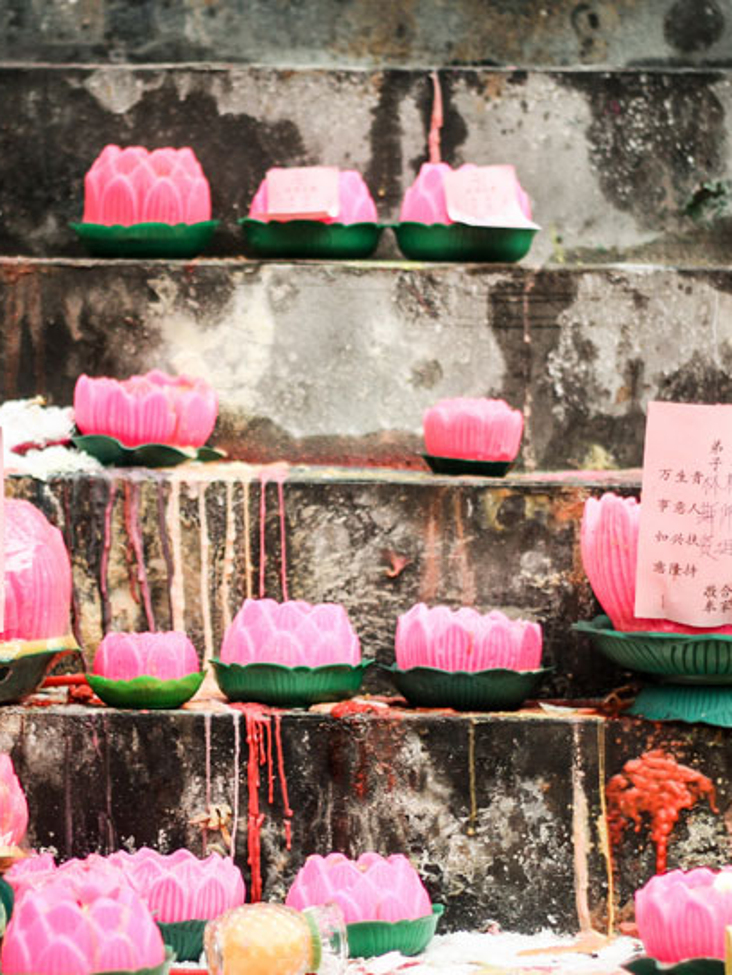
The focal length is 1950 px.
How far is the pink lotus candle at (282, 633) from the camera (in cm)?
277.7
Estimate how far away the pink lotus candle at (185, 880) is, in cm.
254.7
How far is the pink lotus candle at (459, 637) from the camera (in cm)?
277.9
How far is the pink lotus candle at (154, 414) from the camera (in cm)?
308.4
